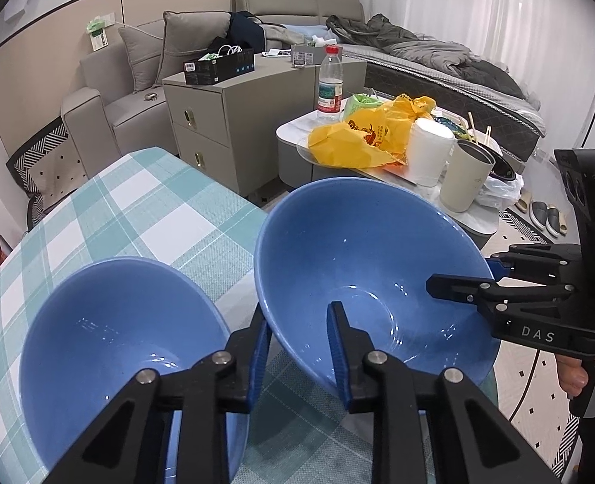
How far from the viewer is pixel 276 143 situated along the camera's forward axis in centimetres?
77.6

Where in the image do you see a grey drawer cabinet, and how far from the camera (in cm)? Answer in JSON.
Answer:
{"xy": [215, 121], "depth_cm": 63.4}

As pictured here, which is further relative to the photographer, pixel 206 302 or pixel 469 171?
pixel 469 171

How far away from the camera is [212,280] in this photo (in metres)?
0.241

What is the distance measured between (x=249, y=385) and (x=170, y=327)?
0.401 ft

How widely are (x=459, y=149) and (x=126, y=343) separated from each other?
529mm

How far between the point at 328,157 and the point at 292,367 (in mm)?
418

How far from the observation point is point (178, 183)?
1.121 ft

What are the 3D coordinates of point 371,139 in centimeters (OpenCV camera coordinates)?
(17.6, -24.3, 54.9)

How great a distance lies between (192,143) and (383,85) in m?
1.105

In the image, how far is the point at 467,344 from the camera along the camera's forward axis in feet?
0.449

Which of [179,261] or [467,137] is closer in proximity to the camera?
[179,261]

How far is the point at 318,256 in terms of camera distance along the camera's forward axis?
7.74 inches

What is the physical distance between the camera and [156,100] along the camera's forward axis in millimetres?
908

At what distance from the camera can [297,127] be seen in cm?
64.7

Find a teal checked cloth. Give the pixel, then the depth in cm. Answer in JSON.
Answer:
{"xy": [144, 213], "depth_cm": 30.3}

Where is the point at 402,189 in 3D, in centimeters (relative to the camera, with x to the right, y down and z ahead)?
(8.6, -4.3, 19.3)

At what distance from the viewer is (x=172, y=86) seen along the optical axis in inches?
26.39

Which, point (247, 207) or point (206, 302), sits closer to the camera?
point (206, 302)
